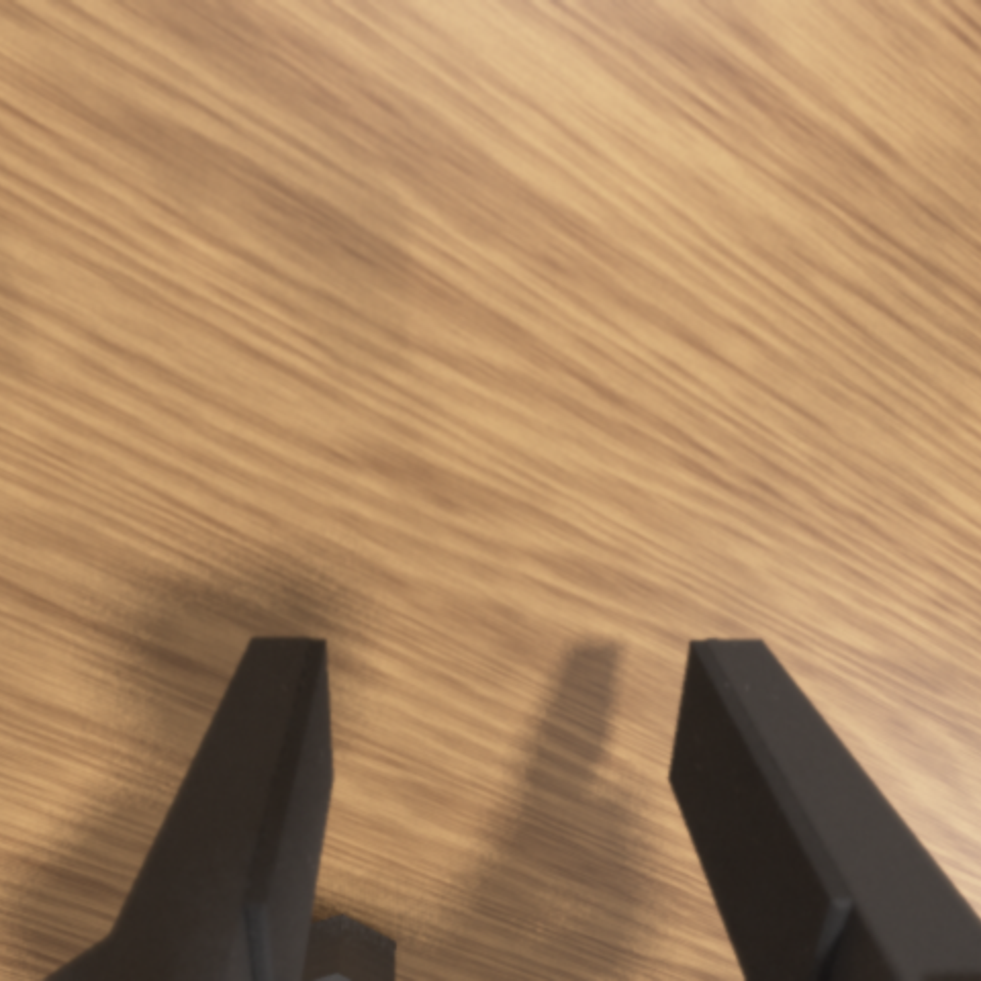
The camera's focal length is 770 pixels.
Please give the horizontal and the vertical move that line up the jaws with the point at [949, 804].

right 0.100 m and down 0.058 m

What is the projected distance from the fingertips to the point at [949, 804] along the approach direction?

0.040 m

Along the gripper's forward direction, how far do the fingertips have left to the point at [309, 605]?

0.035 m

lateral delta fingertips to the point at [309, 605]

left 0.032 m

